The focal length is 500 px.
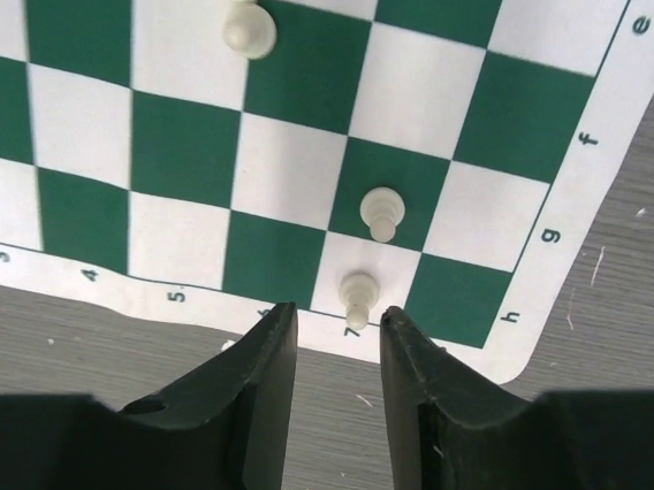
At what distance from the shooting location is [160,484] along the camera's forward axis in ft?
0.166

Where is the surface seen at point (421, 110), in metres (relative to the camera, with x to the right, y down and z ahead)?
(0.032, -0.045, 0.166)

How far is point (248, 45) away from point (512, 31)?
0.272ft

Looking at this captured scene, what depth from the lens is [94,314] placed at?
21.8cm

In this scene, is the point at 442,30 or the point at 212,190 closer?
the point at 442,30

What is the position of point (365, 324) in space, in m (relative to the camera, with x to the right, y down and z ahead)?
(0.016, 0.033, 0.204)

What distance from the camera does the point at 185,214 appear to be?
191mm

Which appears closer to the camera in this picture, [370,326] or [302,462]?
[370,326]

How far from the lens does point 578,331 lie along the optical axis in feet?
0.659

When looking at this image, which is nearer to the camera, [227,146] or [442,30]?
[442,30]

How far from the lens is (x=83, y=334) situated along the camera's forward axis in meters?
0.223

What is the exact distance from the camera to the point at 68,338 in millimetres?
225

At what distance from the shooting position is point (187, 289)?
0.677 feet

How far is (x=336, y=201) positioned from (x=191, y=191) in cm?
5.4

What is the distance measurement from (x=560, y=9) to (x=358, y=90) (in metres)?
0.066

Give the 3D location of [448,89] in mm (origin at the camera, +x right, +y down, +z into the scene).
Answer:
(40, -51, 162)

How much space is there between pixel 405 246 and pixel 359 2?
8.6 cm

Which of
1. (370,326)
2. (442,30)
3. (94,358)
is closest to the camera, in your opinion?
(442,30)

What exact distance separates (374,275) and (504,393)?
0.121m

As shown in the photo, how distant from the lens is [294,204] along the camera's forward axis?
0.185 meters

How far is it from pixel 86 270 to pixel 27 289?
0.100ft

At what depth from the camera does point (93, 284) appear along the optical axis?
209mm

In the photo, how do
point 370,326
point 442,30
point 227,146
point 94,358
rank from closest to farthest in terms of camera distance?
point 442,30 → point 227,146 → point 370,326 → point 94,358
